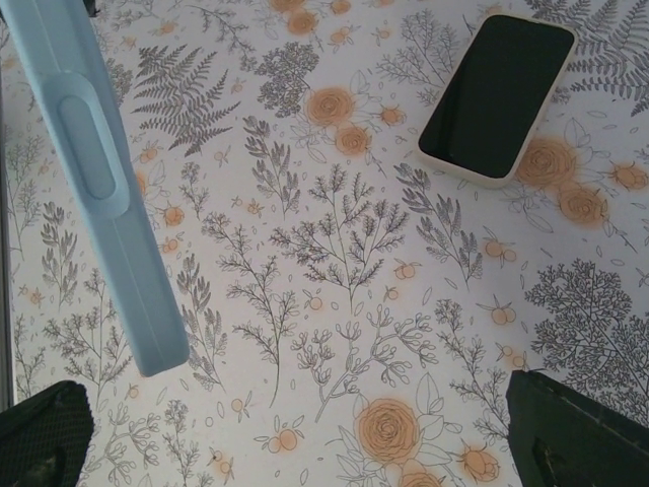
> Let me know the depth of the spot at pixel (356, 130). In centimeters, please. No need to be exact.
37
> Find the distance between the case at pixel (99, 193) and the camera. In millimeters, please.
82
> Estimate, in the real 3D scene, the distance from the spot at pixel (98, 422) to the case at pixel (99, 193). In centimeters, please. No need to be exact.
29
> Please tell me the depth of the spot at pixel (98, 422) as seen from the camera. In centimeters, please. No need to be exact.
31
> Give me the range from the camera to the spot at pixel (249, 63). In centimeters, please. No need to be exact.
41
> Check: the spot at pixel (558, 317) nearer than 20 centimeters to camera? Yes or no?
no
